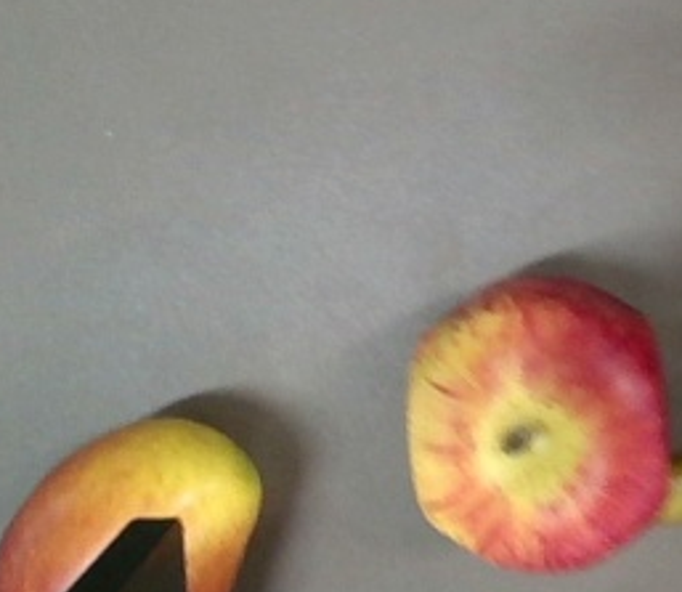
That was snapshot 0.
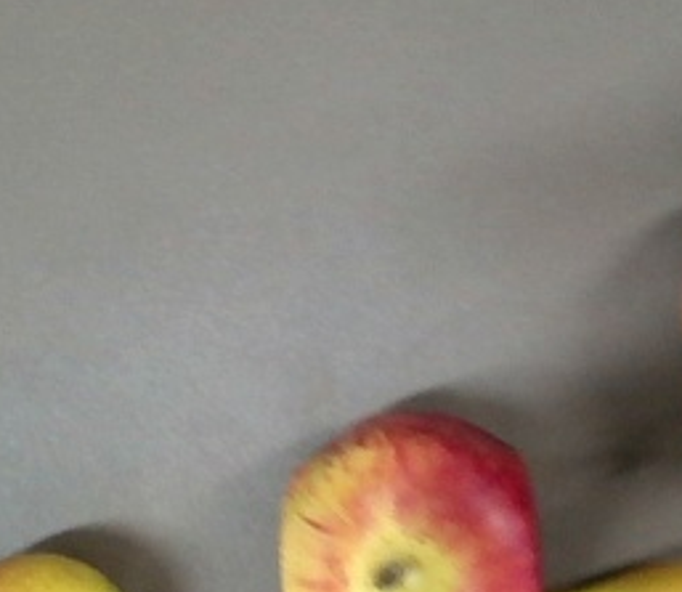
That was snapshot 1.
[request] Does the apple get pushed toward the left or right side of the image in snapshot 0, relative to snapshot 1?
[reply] right
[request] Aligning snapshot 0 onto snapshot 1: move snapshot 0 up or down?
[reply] down
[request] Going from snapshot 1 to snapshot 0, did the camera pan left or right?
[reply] left
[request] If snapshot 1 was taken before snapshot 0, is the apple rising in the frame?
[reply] yes
